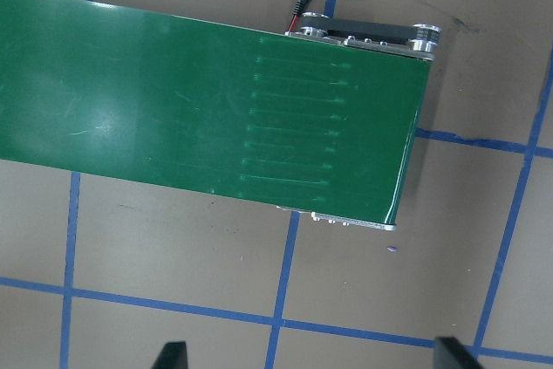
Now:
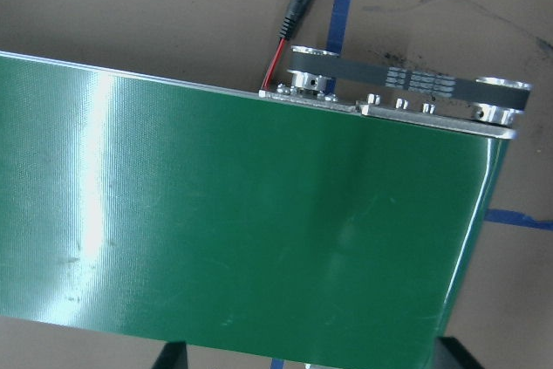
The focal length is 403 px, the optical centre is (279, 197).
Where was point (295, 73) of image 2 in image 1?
[304, 28]
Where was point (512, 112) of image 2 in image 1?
[431, 43]
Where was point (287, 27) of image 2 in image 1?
[298, 7]
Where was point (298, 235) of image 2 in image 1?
[308, 122]
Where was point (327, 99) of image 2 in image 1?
[324, 38]
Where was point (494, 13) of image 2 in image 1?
[425, 2]
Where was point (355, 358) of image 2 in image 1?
[344, 207]
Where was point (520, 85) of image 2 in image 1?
[434, 28]
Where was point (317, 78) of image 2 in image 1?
[317, 30]
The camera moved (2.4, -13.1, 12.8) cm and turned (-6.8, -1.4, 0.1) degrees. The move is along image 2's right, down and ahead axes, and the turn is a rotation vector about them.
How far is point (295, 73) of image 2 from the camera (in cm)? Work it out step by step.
In image 1: (304, 28)
Lens distortion: small
Corrected for the turn = (304, 28) rotated by (6.8, 1.4, -0.1) degrees = (315, -32)
Shift in y = -32 - 73 = -105 px
Pixels from centre = -32 - 197 = -229 px
Depth = (focal length · move down - pixels from centre · move ahead) / shift = (403 · (-13.1) - (-229) · 12.8) / (-105) = (-5279.3 - (-2931.2)) / (-105) = -2348.1 / (-105) = 22.4 cm
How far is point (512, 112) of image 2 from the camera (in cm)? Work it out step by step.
In image 1: (431, 43)
Lens distortion: small
Corrected for the turn = (431, 43) rotated by (6.8, 1.4, -0.1) degrees = (451, -17)
Shift in y = -17 - 112 = -129 px
Pixels from centre = -17 - 197 = -214 px
Depth = (focal length · move down - pixels from centre · move ahead) / shift = (403 · (-13.1) - (-214) · 12.8) / (-129) = (-5279.3 - (-2739.2)) / (-129) = -2540.1 / (-129) = 19.7 cm
